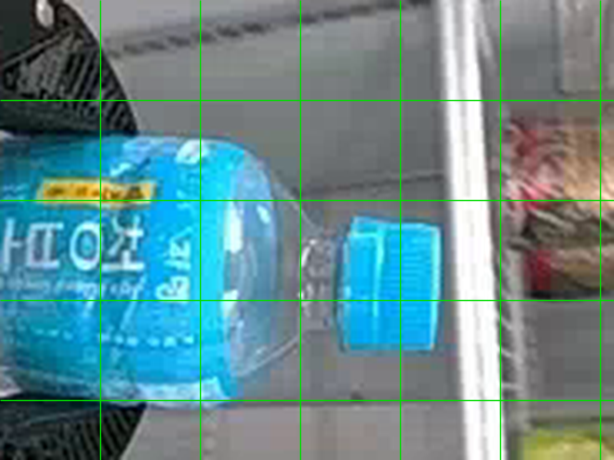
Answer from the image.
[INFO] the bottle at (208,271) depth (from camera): 15.6 cm
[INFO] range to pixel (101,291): 15.8 cm
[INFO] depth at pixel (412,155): 57.1 cm
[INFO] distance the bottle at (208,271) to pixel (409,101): 33.8 cm
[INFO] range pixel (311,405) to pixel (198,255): 50.7 cm
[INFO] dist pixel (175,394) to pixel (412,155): 43.1 cm
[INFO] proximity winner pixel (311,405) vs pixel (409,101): Pixel (409,101)
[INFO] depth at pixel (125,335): 15.8 cm
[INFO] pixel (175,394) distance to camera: 16.6 cm
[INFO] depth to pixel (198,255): 15.6 cm
